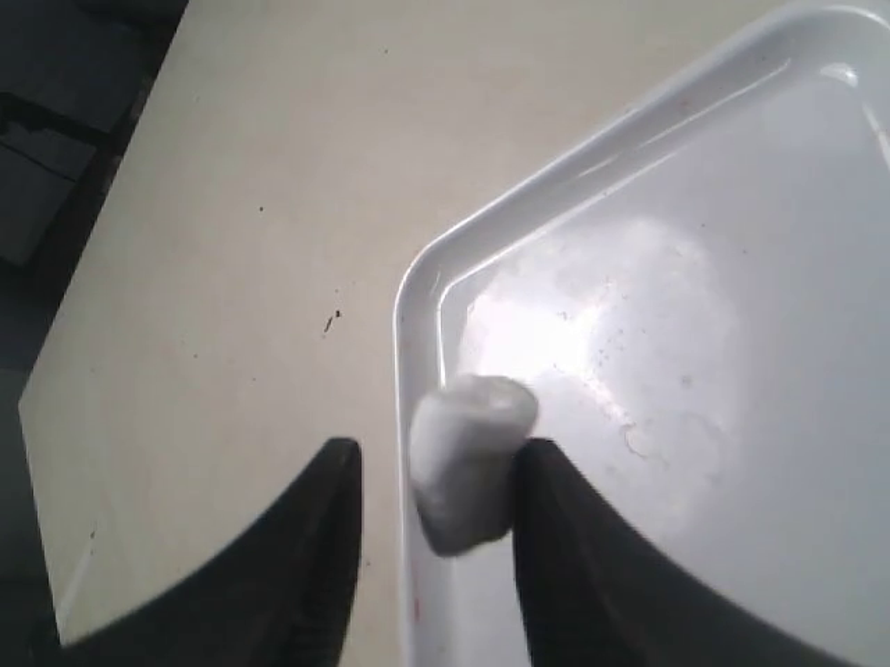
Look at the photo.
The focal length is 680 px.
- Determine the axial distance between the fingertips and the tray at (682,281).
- 79 millimetres
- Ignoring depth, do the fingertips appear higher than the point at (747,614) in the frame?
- yes
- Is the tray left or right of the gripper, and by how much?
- 68 millimetres to the right
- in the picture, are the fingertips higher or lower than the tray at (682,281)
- lower
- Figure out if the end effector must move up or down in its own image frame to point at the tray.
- up
